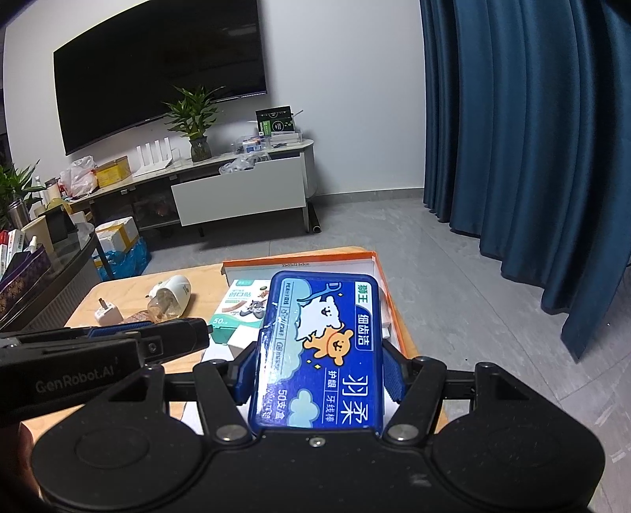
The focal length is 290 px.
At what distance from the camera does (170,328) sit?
143 millimetres

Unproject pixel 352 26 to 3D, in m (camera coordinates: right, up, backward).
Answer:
(0.185, 1.375, -1.168)

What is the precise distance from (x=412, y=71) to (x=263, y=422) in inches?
71.53

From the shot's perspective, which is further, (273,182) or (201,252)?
(201,252)

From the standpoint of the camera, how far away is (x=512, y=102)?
2.550ft

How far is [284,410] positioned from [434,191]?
1.666 m

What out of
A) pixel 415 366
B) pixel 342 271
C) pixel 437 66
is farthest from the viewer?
pixel 437 66

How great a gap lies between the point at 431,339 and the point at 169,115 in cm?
154.1

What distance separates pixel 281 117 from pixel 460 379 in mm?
1595

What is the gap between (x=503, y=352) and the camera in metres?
0.740

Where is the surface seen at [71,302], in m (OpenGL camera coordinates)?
(-0.622, -0.063, -0.545)

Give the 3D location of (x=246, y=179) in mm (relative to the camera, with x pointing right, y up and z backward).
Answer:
(-314, 425, -1201)

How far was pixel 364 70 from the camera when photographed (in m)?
1.324

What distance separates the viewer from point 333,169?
65.85 inches

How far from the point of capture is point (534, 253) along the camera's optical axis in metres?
0.907

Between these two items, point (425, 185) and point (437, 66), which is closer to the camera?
point (437, 66)

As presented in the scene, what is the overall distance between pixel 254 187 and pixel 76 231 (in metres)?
0.770

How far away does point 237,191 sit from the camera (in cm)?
122.9

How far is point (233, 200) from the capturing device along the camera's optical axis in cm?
124.9

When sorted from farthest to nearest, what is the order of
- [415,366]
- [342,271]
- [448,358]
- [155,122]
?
[155,122]
[448,358]
[342,271]
[415,366]

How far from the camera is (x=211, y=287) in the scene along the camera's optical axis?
1.528 ft

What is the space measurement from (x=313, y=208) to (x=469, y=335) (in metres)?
1.096
